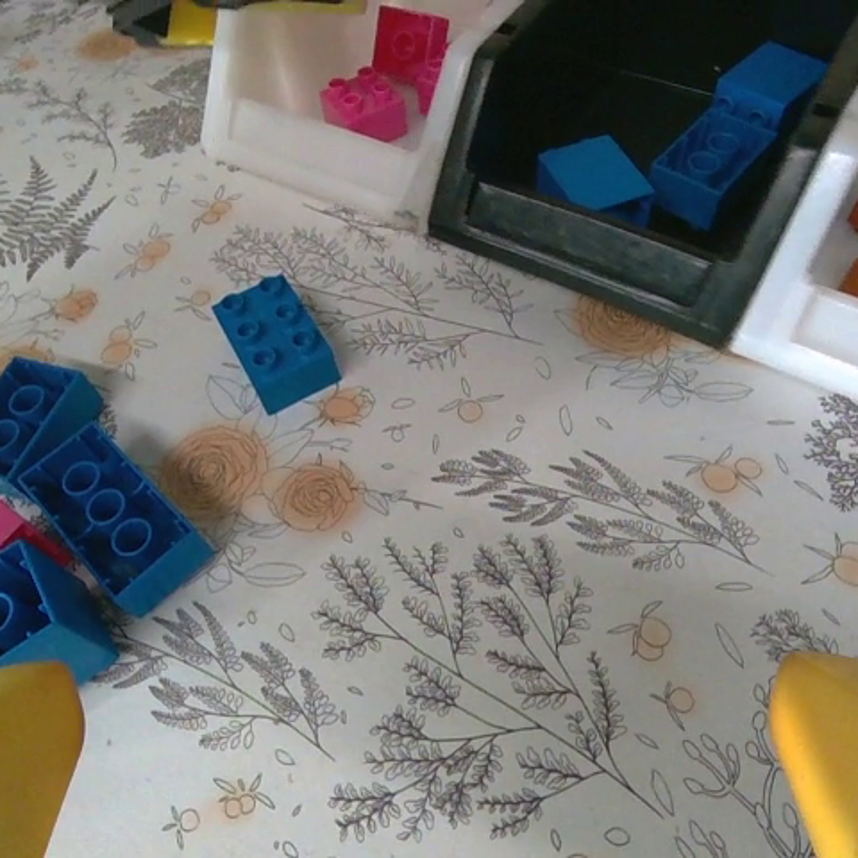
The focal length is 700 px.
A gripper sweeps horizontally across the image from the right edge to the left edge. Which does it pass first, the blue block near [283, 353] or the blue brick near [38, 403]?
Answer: the blue block
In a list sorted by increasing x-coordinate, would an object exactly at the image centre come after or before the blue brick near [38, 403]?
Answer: after
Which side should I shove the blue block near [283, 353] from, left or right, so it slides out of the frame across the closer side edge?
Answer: right
